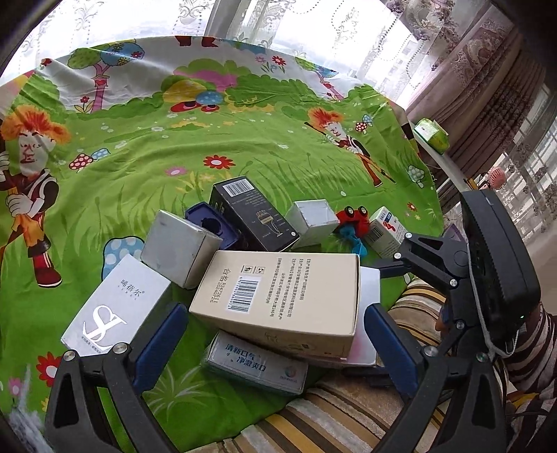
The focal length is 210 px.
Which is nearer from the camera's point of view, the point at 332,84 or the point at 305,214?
the point at 305,214

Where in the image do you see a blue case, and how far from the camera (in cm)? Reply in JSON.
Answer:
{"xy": [212, 223], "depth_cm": 18.0}

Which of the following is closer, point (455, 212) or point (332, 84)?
point (332, 84)

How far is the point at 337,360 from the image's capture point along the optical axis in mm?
129

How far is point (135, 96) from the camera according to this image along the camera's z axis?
0.839 feet

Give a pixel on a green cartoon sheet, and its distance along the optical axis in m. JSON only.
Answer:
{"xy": [146, 146], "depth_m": 0.235}

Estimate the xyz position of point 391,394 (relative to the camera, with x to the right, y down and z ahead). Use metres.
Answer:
(0.089, 0.117, 0.114)

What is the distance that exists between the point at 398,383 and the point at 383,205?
1.141 feet

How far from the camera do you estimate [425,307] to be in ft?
0.651

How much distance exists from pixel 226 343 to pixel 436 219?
53.1cm

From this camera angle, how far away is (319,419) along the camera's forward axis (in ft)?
0.353

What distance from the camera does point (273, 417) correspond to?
122 millimetres

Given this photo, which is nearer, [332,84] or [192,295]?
[192,295]

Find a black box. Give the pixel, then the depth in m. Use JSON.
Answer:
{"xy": [254, 216], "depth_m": 0.181}

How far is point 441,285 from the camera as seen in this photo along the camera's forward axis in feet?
0.451

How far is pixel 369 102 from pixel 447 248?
0.526 metres

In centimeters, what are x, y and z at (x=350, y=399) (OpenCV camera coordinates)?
(5.6, 11.7, 11.9)

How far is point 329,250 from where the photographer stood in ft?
0.804

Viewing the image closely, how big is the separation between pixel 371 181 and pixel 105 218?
43.3 centimetres

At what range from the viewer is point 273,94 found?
41.6 cm

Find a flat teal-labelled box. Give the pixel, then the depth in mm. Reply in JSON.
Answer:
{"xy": [258, 362], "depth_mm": 122}

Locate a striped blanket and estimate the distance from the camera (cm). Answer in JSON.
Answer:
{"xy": [331, 411], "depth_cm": 11.3}

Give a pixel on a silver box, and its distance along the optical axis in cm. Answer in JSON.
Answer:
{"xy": [313, 219], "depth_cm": 20.3}
